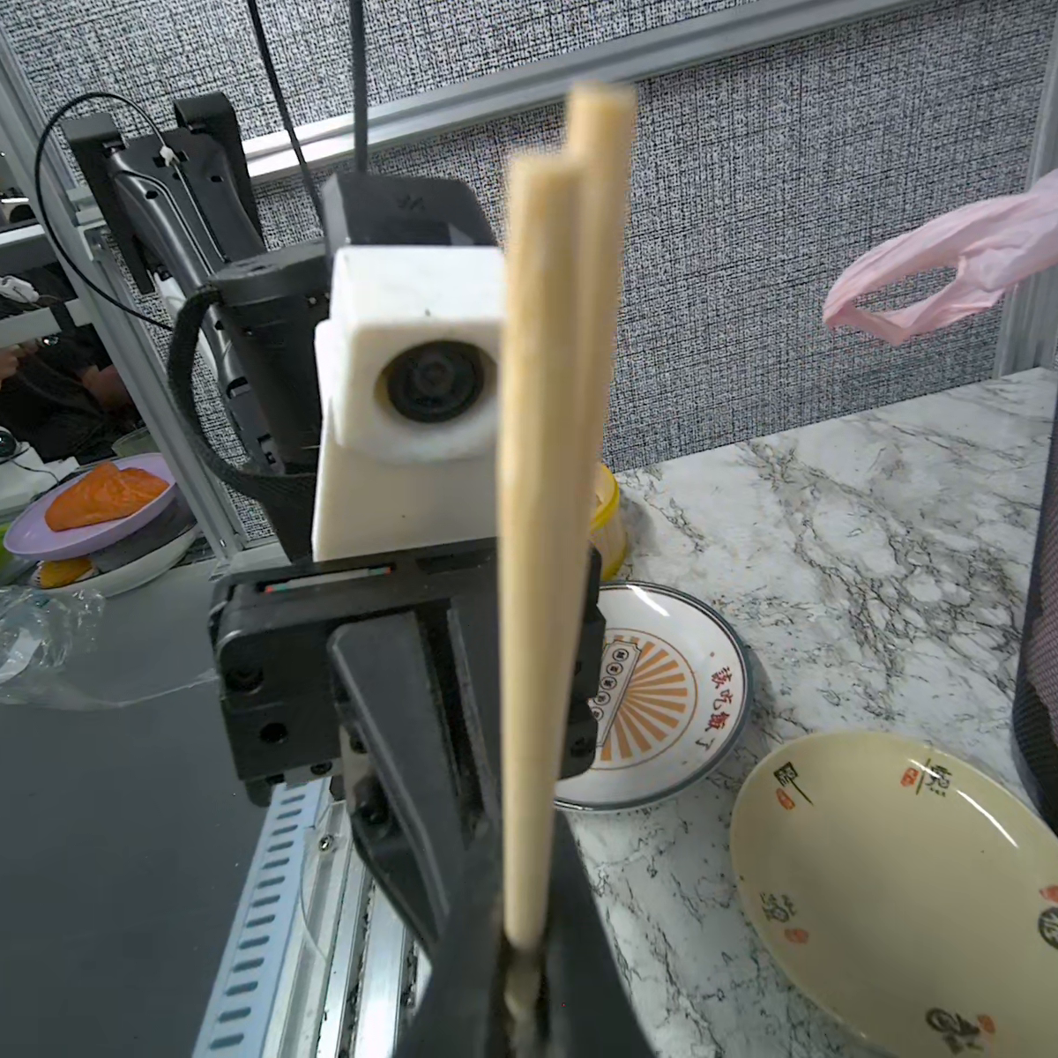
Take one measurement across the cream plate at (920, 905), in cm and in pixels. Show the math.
Physical size ≈ 14.3 cm
Edge pixels: (835, 1015), (1004, 789)
Size in pixels = sqrt((1004 - 835)^2 + (1015 - 789)^2) = 282 px
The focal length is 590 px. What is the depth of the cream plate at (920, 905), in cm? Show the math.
Distance from the camera = focal length * physical size / size in pixels = 590 * 14.3 / 282 = 29.9 cm
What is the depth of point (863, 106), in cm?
62.7
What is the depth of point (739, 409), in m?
0.771
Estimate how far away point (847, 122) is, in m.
0.633
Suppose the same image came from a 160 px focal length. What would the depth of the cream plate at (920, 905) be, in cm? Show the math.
Distance from the camera = focal length * physical size / size in pixels = 160 * 14.3 / 282 = 8.1 cm
